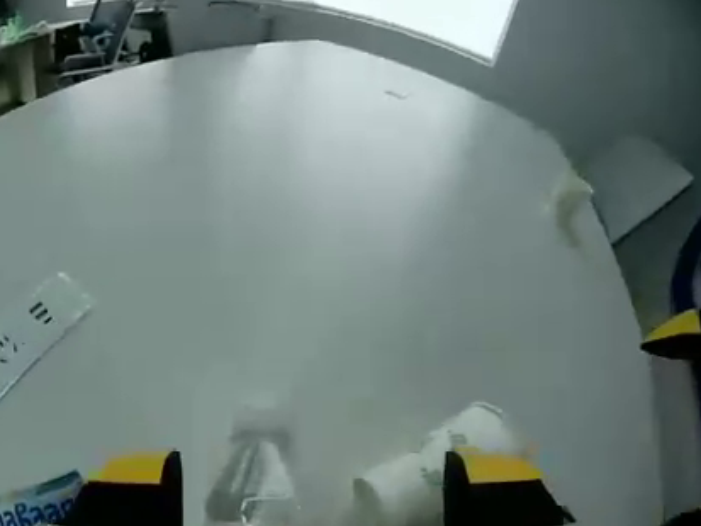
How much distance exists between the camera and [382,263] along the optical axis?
333mm

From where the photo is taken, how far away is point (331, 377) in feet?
0.78

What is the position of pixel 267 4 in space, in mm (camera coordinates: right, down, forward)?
(-554, -1861, 2041)

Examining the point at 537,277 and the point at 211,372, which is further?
the point at 537,277

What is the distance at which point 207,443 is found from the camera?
182 mm

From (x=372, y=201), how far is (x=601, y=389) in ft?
1.07

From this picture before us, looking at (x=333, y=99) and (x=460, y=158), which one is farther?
(x=333, y=99)

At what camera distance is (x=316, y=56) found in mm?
980

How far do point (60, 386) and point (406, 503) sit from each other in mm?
227

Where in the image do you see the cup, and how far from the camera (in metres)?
[418,475], 0.146 metres

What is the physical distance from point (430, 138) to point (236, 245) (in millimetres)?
457

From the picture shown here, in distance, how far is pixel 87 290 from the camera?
23.4 centimetres

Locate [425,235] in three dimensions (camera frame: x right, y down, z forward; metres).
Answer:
(0.081, -0.031, 0.386)

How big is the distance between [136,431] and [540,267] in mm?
441

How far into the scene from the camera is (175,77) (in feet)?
2.13

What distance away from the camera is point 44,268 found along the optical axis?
235mm

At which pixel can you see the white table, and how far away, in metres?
(313, 194), 0.392 metres

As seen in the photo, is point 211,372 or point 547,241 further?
point 547,241

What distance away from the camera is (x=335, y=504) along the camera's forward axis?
173mm
